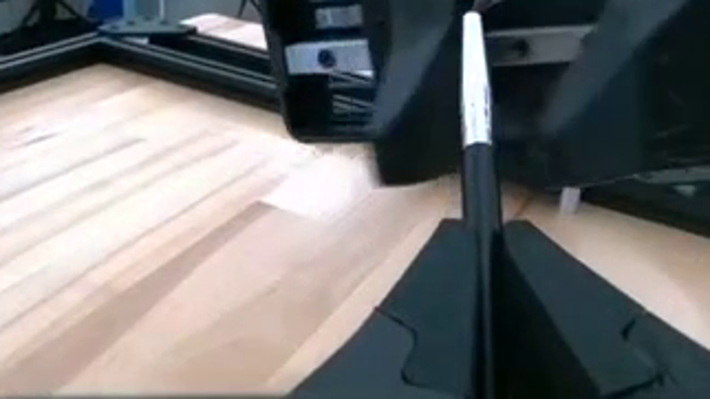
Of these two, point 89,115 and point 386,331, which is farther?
point 89,115

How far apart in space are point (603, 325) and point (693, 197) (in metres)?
0.394

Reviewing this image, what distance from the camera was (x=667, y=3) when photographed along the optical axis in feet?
0.506

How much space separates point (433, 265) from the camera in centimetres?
8.8

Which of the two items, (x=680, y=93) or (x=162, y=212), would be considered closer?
(x=680, y=93)

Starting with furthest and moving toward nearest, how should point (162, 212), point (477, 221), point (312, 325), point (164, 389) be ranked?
point (162, 212) > point (312, 325) > point (164, 389) > point (477, 221)

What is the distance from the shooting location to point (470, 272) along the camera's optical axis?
3.43 inches

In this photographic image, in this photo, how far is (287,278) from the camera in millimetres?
365

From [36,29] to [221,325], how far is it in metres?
2.898

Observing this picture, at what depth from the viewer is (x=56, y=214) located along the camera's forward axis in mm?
407

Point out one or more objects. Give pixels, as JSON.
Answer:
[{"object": "handle", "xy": [483, 294]}]

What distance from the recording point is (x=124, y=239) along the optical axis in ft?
1.274

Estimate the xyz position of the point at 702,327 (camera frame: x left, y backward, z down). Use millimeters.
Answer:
(-172, -344, 63)

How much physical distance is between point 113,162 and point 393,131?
342 mm

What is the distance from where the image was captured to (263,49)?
61.6 centimetres

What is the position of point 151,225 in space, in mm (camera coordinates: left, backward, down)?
(109, -402, 13)

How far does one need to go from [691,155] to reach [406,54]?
0.074m

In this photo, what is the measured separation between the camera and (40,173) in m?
0.446
